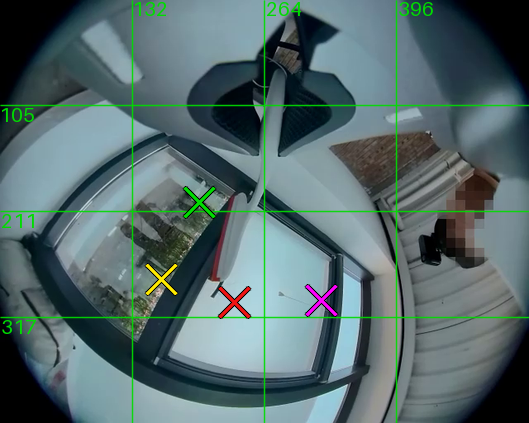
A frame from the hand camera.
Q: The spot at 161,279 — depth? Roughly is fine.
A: 389 mm
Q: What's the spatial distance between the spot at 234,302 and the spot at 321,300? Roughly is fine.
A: 598 mm
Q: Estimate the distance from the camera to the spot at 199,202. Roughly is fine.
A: 648 mm
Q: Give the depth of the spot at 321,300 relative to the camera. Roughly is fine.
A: 705 mm
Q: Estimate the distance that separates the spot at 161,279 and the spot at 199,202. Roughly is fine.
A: 425 mm
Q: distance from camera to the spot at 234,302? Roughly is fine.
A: 463 mm
